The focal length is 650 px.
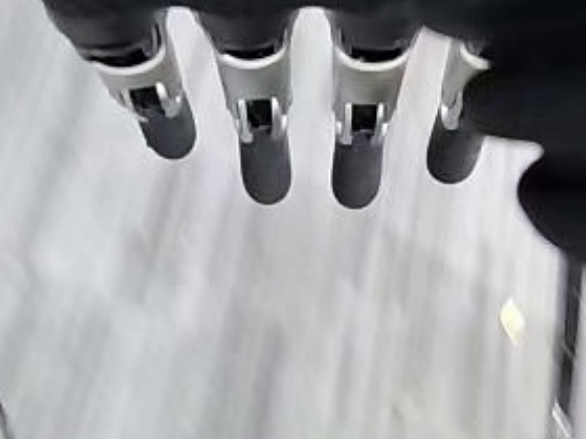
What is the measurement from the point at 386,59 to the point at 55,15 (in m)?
0.069

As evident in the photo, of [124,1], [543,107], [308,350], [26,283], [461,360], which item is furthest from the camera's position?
[461,360]

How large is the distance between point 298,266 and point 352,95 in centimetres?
66.1

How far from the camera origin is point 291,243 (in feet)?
2.620

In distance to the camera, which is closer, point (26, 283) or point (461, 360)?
point (26, 283)

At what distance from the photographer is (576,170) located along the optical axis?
62 millimetres

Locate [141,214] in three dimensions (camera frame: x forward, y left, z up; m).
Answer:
(0.697, 0.157, 0.004)

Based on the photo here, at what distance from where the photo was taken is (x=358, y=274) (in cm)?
84.9

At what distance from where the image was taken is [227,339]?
28.15 inches

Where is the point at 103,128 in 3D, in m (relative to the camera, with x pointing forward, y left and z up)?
(0.697, 0.193, 0.091)

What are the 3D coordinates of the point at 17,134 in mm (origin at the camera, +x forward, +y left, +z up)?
(646, 258, 78)

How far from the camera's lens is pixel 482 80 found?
65mm

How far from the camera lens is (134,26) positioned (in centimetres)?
9.7

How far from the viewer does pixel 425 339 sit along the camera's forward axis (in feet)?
2.913

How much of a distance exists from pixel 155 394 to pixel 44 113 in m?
0.297

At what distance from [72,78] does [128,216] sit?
149mm

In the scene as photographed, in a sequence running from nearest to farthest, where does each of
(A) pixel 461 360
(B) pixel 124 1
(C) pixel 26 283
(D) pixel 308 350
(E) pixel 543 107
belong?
(E) pixel 543 107 → (B) pixel 124 1 → (C) pixel 26 283 → (D) pixel 308 350 → (A) pixel 461 360

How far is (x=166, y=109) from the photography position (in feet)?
0.522

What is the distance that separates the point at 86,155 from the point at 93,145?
0.014m

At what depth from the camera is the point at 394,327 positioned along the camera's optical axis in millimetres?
861

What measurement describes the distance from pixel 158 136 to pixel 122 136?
558 mm

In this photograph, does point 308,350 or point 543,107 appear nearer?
point 543,107

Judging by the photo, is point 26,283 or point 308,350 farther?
point 308,350
